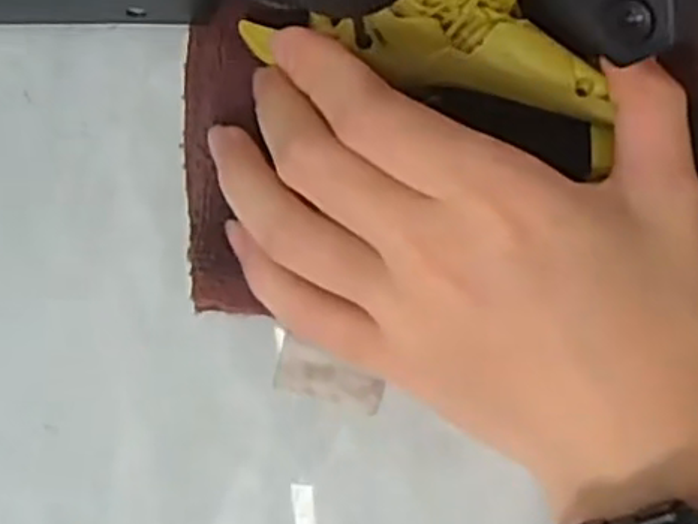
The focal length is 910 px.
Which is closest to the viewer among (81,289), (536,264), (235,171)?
(536,264)

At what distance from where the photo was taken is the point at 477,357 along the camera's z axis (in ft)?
0.72

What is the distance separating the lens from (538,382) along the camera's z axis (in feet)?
0.70

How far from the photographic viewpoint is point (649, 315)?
21.1cm

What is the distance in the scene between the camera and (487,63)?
0.804 ft

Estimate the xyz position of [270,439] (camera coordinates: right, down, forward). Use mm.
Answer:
(-22, 48, 251)

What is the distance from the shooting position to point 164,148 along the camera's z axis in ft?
0.86

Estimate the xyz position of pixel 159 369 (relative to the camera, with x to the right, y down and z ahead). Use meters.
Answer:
(-0.053, 0.030, 0.253)

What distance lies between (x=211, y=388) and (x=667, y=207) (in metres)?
0.13

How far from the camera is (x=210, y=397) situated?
25.2 centimetres

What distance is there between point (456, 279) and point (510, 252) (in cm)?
1.4

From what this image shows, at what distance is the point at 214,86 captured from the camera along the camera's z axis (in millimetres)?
253

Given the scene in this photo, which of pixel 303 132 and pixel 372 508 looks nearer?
pixel 303 132

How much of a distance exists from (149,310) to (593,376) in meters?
0.12

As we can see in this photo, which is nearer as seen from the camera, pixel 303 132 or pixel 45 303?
pixel 303 132

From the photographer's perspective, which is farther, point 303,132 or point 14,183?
point 14,183

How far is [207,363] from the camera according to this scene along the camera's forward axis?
254 millimetres

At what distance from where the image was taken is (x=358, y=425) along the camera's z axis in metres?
0.25

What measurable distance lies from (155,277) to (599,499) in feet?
0.43

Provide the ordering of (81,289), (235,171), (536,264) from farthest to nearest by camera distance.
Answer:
1. (81,289)
2. (235,171)
3. (536,264)

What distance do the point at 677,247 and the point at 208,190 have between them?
12.0 centimetres

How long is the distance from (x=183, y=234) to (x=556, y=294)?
108 millimetres

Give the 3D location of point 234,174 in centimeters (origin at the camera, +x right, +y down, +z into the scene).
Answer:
(-3.0, -2.3, 23.2)
